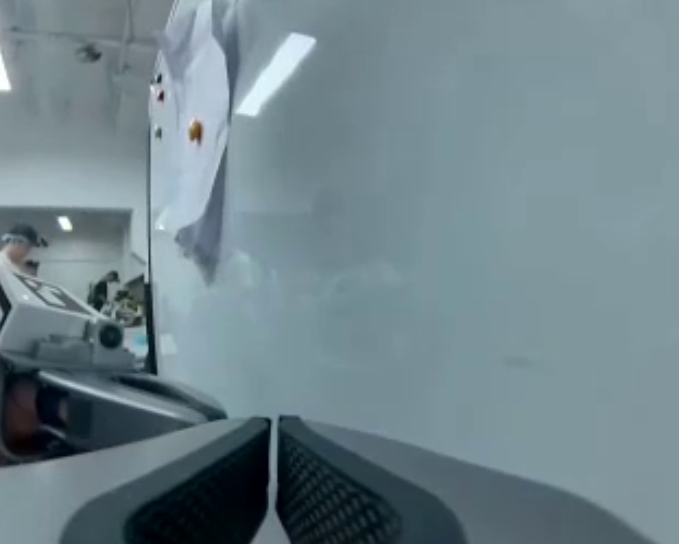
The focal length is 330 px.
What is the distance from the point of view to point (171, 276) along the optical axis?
1.598ft

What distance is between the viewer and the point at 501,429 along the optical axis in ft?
0.328

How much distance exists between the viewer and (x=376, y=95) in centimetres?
13.3

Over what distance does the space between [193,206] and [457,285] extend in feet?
0.906

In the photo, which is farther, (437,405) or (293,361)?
(293,361)

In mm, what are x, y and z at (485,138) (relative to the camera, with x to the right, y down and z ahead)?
(48, -42, 99)

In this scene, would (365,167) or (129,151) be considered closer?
(365,167)

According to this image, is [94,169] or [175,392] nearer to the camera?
[175,392]

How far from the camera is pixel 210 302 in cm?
32.1

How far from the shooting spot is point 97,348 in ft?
0.556

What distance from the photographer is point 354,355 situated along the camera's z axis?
0.512 ft

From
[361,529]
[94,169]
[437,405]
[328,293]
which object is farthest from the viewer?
[94,169]

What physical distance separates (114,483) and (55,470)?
0.015 metres

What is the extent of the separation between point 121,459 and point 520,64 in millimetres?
155

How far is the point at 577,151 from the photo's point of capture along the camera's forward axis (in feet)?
0.258

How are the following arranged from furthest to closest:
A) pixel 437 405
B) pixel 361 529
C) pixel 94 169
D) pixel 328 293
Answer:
pixel 94 169 → pixel 328 293 → pixel 437 405 → pixel 361 529

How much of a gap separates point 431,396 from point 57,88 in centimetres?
308.9

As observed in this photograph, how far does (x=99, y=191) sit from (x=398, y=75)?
3.269 metres

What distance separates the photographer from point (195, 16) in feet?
0.954

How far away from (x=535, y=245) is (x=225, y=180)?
250 millimetres

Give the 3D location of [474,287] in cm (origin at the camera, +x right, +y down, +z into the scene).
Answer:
(4.5, 0.5, 10.8)

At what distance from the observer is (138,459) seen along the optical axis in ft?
0.214

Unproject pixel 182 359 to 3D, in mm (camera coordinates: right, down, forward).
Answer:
(-235, 136, 455)
